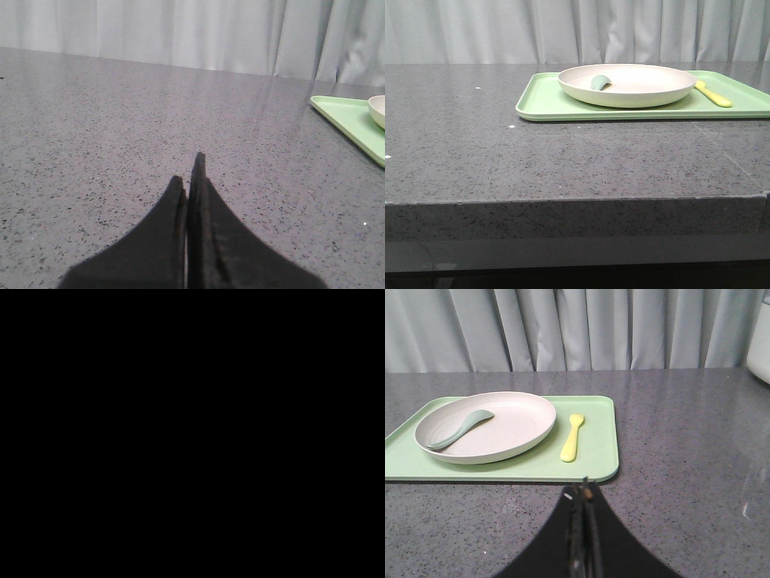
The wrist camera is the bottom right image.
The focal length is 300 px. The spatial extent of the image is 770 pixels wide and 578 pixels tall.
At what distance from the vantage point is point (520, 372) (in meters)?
0.792

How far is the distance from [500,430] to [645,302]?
0.454 metres

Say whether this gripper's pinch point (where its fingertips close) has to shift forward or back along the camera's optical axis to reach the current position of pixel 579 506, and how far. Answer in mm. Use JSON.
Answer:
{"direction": "back", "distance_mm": 22}

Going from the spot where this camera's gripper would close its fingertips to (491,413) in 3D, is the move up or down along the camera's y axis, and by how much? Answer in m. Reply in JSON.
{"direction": "up", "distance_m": 0.056}

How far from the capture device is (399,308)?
0.750 meters

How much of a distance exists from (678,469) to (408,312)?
0.746m

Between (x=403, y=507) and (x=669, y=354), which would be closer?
(x=403, y=507)

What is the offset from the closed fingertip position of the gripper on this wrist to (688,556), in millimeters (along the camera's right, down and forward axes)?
(105, 92, 169)

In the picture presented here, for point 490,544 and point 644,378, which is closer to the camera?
point 490,544

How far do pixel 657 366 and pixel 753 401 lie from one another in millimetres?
262

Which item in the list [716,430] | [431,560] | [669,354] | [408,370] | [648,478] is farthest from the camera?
[408,370]

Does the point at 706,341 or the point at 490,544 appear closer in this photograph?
the point at 490,544

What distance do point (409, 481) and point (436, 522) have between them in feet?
0.336

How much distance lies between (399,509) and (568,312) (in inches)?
22.23

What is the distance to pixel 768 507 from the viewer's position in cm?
33.6

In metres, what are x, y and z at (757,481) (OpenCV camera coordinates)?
(0.229, 0.069, 0.375)

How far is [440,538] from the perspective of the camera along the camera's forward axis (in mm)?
318

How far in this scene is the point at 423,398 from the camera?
2.174 feet

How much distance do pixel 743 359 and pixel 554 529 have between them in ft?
2.671

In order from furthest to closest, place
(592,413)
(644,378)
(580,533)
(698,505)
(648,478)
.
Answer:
1. (644,378)
2. (592,413)
3. (648,478)
4. (698,505)
5. (580,533)

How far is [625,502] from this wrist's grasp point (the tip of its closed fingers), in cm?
24.8

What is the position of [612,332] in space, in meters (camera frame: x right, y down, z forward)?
(0.092, -0.236, 0.747)

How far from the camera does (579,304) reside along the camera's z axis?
2.335 ft

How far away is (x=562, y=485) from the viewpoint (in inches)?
15.20

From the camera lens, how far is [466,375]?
2.589 feet

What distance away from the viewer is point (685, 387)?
656 mm

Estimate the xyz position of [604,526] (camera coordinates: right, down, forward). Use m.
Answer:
(0.008, 0.028, 0.082)
